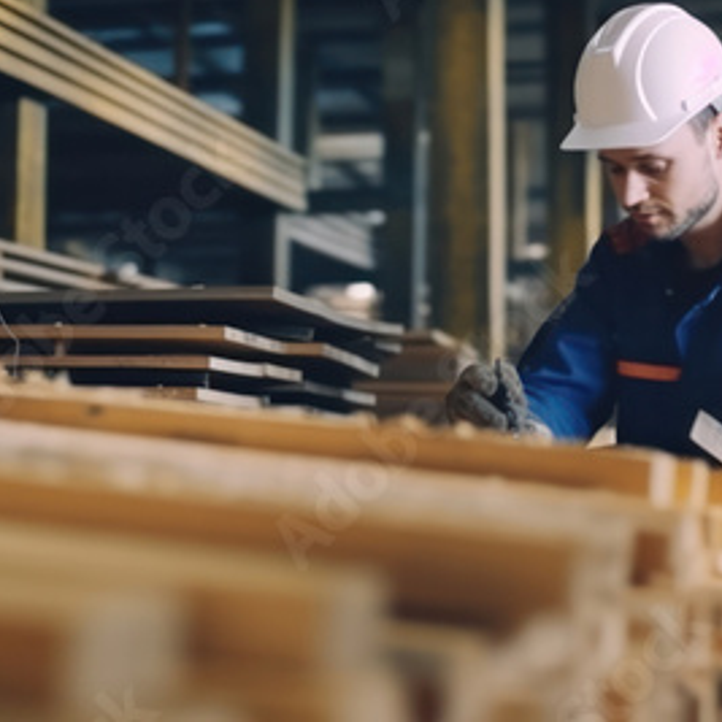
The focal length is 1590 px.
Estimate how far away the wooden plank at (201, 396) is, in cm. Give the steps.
Edges: (138, 389), (264, 403)
Physical size: about 34.2 cm
Size in pixels = sqrt((264 - 138)^2 + (403 - 389)^2) = 127 px
Distance = focal length * physical size / size in pixels = 1590 * 34.2 / 127 = 428.2 cm
